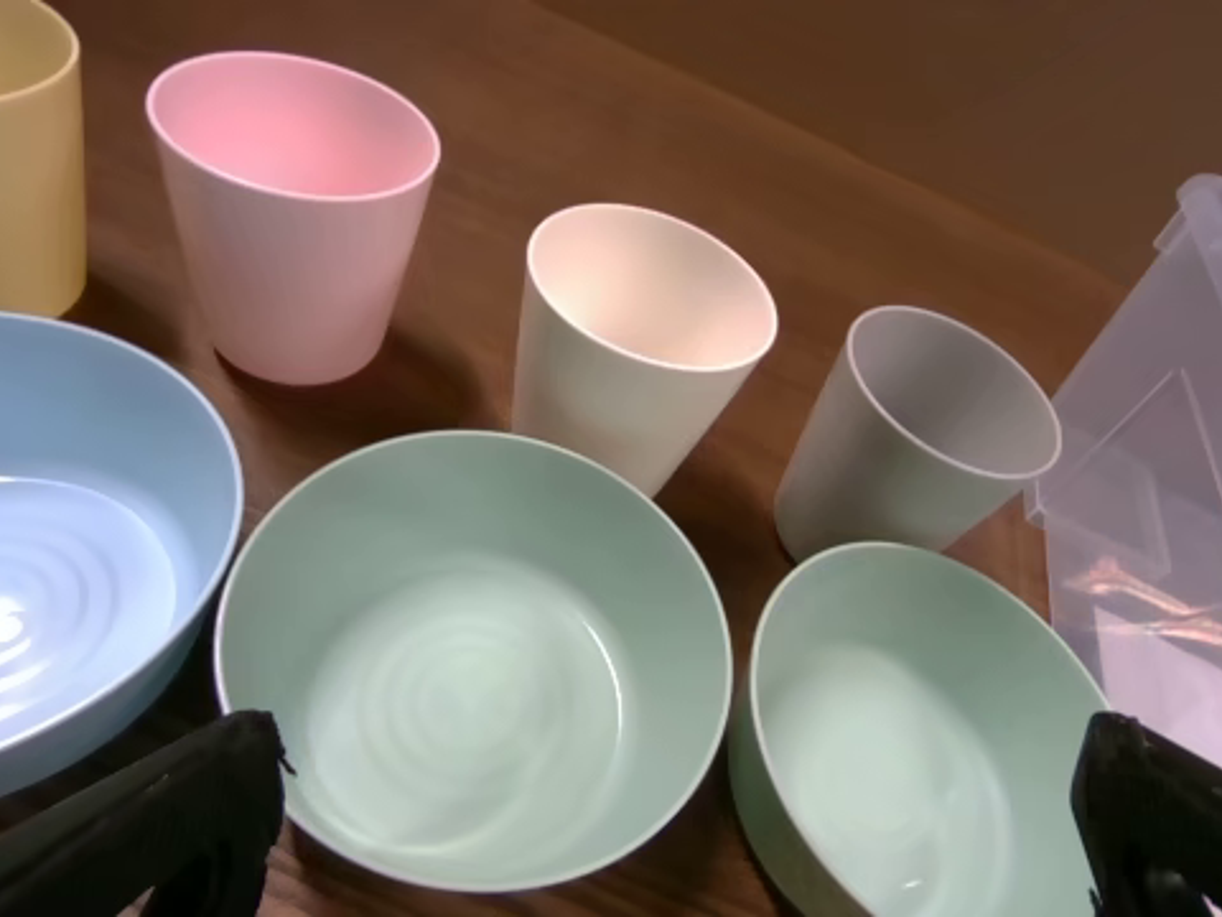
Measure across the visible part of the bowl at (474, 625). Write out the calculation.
Real span ≈ 11.4 cm
Edge pixels: (297, 768), (682, 535)
Span in pixels = √((682 - 297)² + (768 - 535)²) = 450 px
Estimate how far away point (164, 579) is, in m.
0.22
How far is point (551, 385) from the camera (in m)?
0.24
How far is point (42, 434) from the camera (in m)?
0.22
